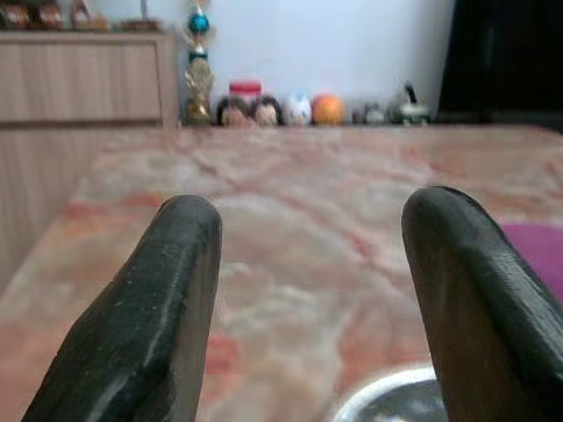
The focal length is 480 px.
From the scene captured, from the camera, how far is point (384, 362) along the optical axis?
0.316 meters

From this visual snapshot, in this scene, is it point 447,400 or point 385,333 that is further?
point 385,333

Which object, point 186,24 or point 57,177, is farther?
point 186,24

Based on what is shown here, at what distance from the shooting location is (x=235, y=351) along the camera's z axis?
32.2 centimetres

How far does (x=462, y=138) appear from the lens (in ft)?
2.864

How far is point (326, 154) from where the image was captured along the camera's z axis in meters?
0.758

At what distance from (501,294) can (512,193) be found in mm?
613

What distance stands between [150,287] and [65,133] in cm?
97.8

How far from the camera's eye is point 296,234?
1.599 ft

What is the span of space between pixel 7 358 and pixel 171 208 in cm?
28.4

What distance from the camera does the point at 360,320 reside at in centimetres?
35.8

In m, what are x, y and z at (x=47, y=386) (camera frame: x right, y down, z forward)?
(-0.029, 0.022, 0.060)

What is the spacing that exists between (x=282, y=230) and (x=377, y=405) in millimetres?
275

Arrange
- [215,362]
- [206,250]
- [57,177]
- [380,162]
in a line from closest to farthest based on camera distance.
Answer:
1. [206,250]
2. [215,362]
3. [380,162]
4. [57,177]

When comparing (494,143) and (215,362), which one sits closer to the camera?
(215,362)

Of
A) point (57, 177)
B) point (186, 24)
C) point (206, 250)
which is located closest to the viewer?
point (206, 250)

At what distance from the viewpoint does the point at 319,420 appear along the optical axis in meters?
0.271

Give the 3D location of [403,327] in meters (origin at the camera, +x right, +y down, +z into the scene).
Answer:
(0.090, 0.086, 0.351)

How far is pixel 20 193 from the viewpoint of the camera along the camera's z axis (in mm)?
972

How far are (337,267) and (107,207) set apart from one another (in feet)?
0.919

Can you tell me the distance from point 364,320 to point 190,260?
0.995 ft

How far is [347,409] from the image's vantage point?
227mm

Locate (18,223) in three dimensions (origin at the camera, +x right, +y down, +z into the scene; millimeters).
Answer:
(-559, 27, 999)
